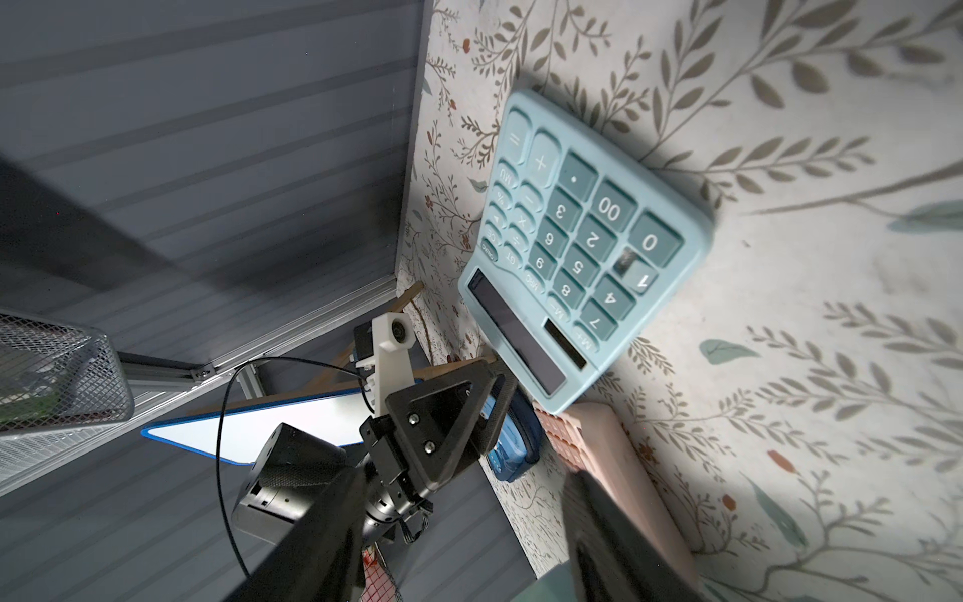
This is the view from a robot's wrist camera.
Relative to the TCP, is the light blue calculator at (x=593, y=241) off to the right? yes
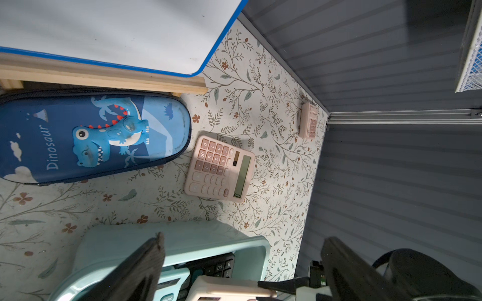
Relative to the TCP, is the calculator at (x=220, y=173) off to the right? no
